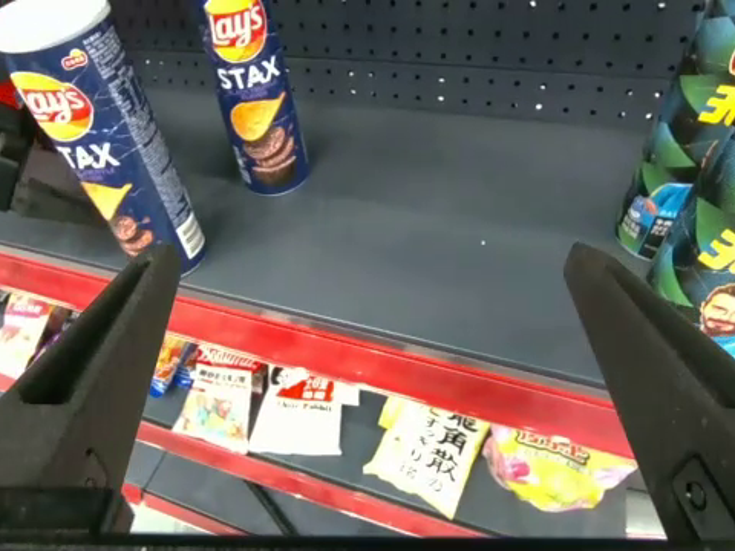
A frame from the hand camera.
distance from camera to the surface at (308, 352)?
Options: 38.3 centimeters | 20.5 centimeters | 71.5 centimeters
38.3 centimeters
Is it the surface at (356, 58) or the surface at (308, 507) that's farther from the camera?
Options: the surface at (308, 507) | the surface at (356, 58)
the surface at (308, 507)
Which of the surface at (590, 86) and the surface at (92, 397) is at the greater distance from the camera?
Options: the surface at (590, 86) | the surface at (92, 397)
the surface at (590, 86)
Depth estimate for the surface at (169, 466), please.
Options: 113.8 centimeters | 60.5 centimeters
113.8 centimeters
